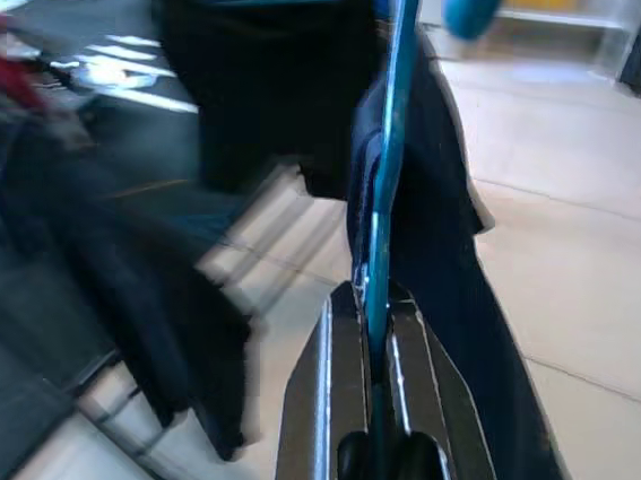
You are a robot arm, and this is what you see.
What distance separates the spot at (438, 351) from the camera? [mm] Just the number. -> 78
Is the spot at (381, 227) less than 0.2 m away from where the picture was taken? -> Yes.
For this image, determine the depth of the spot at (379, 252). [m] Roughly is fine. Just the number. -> 0.09
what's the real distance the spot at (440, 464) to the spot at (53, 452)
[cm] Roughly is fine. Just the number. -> 115
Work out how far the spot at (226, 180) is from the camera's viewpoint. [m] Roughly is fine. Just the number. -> 0.82
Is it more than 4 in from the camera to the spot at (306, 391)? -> No.
